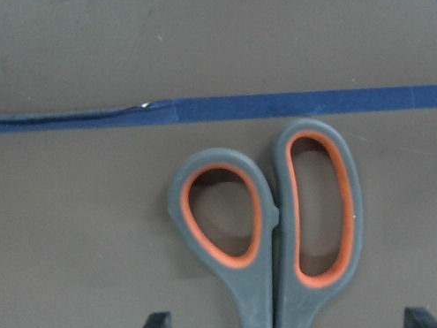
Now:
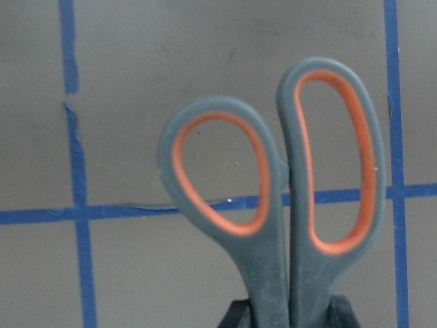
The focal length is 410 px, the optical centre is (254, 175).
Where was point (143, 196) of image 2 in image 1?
out of view
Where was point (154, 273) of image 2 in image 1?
[8, 242]
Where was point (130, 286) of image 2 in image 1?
out of view
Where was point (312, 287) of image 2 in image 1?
moved
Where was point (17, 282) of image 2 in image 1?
out of view
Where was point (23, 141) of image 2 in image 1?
out of view
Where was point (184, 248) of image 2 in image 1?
[63, 196]
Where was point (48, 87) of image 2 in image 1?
out of view
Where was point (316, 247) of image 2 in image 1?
moved
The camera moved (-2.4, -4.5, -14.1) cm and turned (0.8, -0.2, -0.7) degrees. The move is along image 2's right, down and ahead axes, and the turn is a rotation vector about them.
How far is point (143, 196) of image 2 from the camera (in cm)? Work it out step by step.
Same point in image 1: out of view, so can't triangulate
Depth by eye ~ 30.0 cm
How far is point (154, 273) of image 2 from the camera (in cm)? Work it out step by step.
Same point in image 1: (8, 242)
Lens distortion: small
Without the rotation = (8, 242) rotated by (-0.8, 0.2, 0.7) degrees = (9, 245)
Parallax in x = 9 - 154 = -145 px
Pixels from centre = 9 - 254 = -245 px
Depth = (focal length * move right - pixels from centre * move ahead) / parallax = (410 * (-2.4) - (-245) * (-14.1)) / (-145) = (-984 - 3454.5) / (-145) = -4438.5 / (-145) = 30.6 cm
